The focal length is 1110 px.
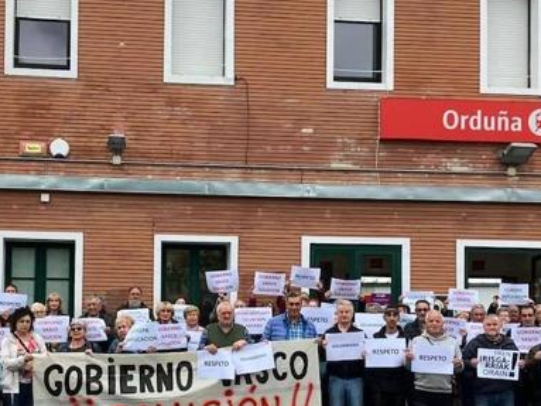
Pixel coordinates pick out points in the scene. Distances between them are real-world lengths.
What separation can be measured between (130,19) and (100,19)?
0.44m

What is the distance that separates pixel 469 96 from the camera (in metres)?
17.2

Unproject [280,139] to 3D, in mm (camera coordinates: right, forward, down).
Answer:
(148, 16625, -952)

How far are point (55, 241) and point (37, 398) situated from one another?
4239 mm

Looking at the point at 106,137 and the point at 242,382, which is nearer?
the point at 242,382

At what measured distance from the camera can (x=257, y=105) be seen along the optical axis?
1658 centimetres

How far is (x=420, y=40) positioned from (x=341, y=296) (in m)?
4.41

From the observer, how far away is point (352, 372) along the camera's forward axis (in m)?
12.7

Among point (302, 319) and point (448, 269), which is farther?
point (448, 269)

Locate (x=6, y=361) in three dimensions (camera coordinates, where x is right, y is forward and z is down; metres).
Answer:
(-2.88, 12.02, 1.73)

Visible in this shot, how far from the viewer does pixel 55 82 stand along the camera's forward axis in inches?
629

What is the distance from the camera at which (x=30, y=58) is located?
1616 centimetres

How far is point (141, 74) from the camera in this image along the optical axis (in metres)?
16.3

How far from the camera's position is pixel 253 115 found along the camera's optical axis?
16554 millimetres

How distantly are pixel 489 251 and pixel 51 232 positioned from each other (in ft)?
22.0

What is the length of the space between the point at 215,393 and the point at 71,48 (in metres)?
6.11

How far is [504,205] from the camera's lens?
17.3 metres

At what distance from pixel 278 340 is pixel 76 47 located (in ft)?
18.9

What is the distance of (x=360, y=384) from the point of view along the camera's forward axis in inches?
500

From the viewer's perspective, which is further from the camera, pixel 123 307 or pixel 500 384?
pixel 123 307

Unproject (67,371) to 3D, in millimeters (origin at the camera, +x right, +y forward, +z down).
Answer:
(-2249, 12239, 1860)
